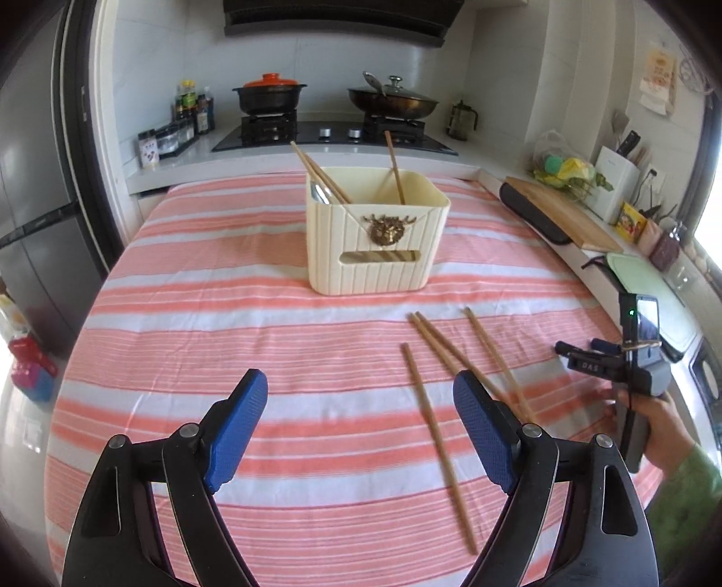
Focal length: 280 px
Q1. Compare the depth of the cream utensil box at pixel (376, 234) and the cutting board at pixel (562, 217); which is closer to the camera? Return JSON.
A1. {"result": "cream utensil box"}

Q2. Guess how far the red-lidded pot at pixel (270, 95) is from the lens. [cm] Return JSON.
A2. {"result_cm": 65.2}

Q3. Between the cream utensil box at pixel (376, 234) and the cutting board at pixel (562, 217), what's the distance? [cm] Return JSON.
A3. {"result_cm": 48.4}

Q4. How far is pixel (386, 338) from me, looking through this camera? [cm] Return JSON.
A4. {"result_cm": 30.4}

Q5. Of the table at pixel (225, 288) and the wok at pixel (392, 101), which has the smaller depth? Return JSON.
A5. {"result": "table"}

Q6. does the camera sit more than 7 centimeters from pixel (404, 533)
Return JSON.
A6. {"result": true}

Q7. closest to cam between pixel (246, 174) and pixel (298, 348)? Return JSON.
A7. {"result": "pixel (298, 348)"}

